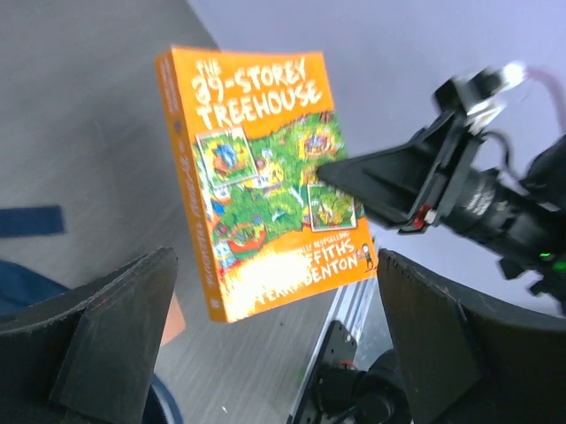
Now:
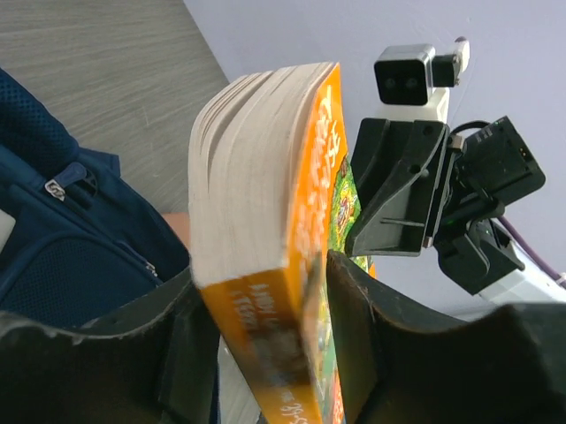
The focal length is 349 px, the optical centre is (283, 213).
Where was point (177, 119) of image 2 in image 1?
[149, 129]
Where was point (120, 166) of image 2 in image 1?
[65, 219]
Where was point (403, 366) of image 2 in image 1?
on the gripper
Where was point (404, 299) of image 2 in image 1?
on the gripper
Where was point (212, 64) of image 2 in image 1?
[201, 36]
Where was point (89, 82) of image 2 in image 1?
[11, 111]
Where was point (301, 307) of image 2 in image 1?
on the gripper
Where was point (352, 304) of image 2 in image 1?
on the gripper
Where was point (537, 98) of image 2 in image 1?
out of view
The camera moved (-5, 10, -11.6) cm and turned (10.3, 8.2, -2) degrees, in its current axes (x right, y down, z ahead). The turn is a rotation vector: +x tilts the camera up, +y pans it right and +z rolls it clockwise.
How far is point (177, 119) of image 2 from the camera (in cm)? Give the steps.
Match in image 1: (149, 129)
Lens distortion: small
Without the rotation = (149, 129) rotated by (-10.3, -8.2, 2) degrees = (95, 184)
Shift in x = 95 - 177 = -82 px
Pixels from centre = 95 - 283 = -188 px
Depth = (focal length * move right - pixels from centre * move ahead) / shift = (349 * (-5) - (-188) * (-11.6)) / (-82) = (-1745 - 2180.8) / (-82) = -3925.8 / (-82) = 47.9 cm
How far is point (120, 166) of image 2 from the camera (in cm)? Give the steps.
Match in image 1: (65, 219)
Lens distortion: small
Without the rotation = (65, 219) rotated by (-10.3, -8.2, 2) degrees = (-18, 277)
Shift in x = -18 - 120 = -138 px
Pixels from centre = -18 - 283 = -301 px
Depth = (focal length * move right - pixels from centre * move ahead) / shift = (349 * (-5) - (-301) * (-11.6)) / (-138) = (-1745 - 3491.6) / (-138) = -5236.6 / (-138) = 37.9 cm
